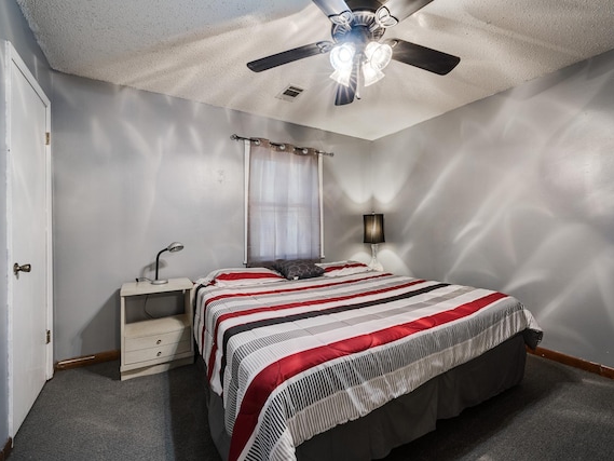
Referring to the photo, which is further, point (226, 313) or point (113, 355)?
point (113, 355)

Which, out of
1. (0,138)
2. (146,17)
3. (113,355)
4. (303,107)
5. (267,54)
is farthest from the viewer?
(303,107)

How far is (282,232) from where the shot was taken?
10.6 ft

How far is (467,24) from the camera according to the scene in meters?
1.72

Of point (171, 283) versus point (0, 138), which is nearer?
point (0, 138)

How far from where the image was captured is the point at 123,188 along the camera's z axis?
8.24 ft

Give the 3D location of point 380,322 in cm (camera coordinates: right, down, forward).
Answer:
(40, 50, 143)

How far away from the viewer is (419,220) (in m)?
3.41

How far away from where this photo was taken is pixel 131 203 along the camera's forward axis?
2.54 meters

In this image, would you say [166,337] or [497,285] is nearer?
[166,337]

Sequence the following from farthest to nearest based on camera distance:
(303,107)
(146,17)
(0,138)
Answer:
1. (303,107)
2. (146,17)
3. (0,138)

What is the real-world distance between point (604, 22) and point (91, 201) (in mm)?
4049

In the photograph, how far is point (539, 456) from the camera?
4.26 ft

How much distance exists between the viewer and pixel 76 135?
2356mm

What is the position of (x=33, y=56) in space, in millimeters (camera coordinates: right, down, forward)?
(-1877, -1199, 1916)

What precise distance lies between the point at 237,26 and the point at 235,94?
94 centimetres

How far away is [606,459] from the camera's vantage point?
1.26 metres

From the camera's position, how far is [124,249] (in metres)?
2.51

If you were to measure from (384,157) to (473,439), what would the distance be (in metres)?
3.30

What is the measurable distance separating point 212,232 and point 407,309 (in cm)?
210

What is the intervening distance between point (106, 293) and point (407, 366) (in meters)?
2.55

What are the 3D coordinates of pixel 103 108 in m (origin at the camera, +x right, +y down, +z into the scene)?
(-1.81, -1.09, 2.45)

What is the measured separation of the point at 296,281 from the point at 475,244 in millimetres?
1955
